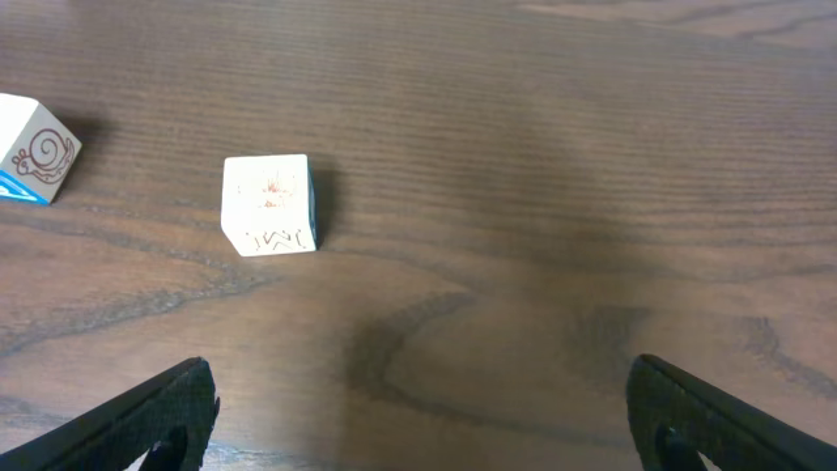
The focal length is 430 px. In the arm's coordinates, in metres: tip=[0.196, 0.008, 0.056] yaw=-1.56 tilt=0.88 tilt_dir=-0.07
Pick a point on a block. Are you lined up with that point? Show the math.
Block: pixel (39, 145)
Spot straight below the gripper: (395, 408)
Gap right in the picture ≈ -0.140 m
Gap up in the picture ≈ 0.088 m
Picture right, in the arm's axes = (cos(yaw), sin(yaw)) = (cos(-1.56), sin(-1.56)) = (0.011, -1.000)
Picture up, in the arm's axes = (-sin(yaw), cos(yaw)) = (1.000, 0.011)
Move = gap right × picture right + gap up × picture up = -0.140 × (0.011, -1.000) + 0.088 × (1.000, 0.011) = (0.086, 0.141) m
Goal = tip + move = (0.196, 0.008) + (0.086, 0.141) = (0.282, 0.149) m
Distance to move = √(0.086² + 0.141²) = 0.165 m
Lined up (within 0.02 m)? 0.165 ≥ 0.02, so no
